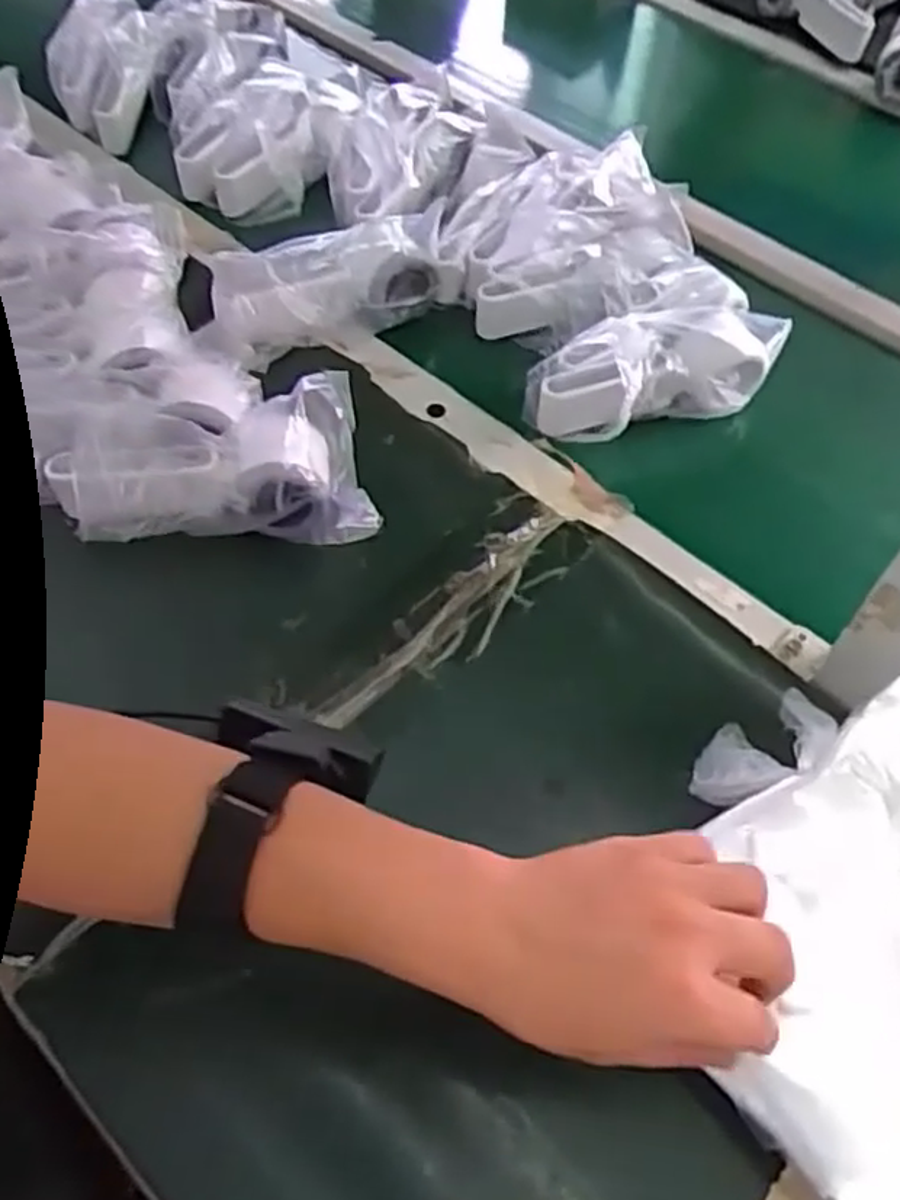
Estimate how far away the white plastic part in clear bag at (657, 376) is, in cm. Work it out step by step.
Endpoints: (523, 396), (787, 340)
True size ≈ 18.9 cm
Apparent size = √((787 − 523)² + (396 − 340)²) = 270 px
Focal length ≈ 940 px
Depth = focal length × true size / apparent size = 940 × 18.9 / 270 = 65.8 cm
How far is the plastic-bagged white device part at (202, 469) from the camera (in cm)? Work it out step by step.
Endpoints: (55, 499), (355, 452)
True size ≈ 18.6 cm
Apparent size = √((355 − 55)² + (499 − 452)²) = 304 px
Depth = focal length × true size / apparent size = 940 × 18.6 / 304 = 57.5 cm
